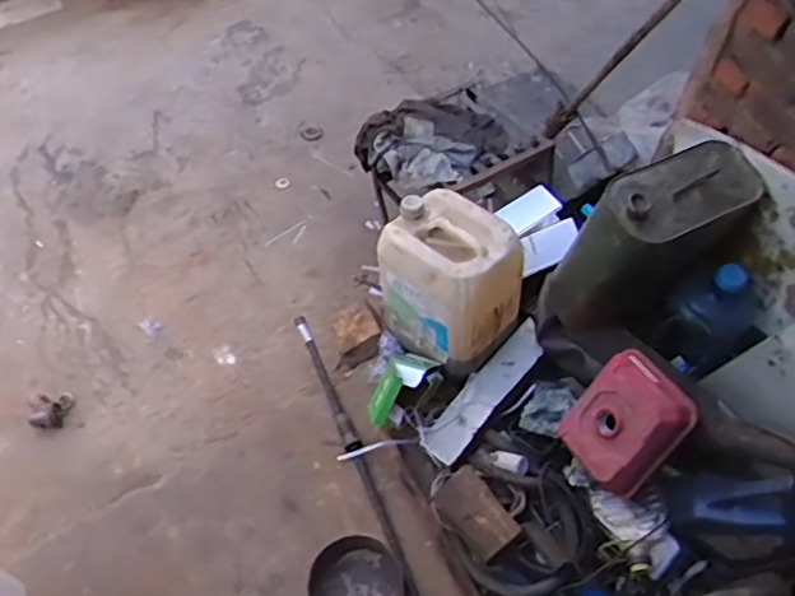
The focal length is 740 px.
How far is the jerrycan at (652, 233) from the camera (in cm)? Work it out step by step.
Opposite edges: (554, 316), (736, 147)
Real span ≈ 50.8 cm
Span in pixels = √((736 - 554)² + (316 - 147)²) = 248 px
Distance from the camera = focal length × real span / span in pixels = 740 × 50.8 / 248 = 151.6 cm
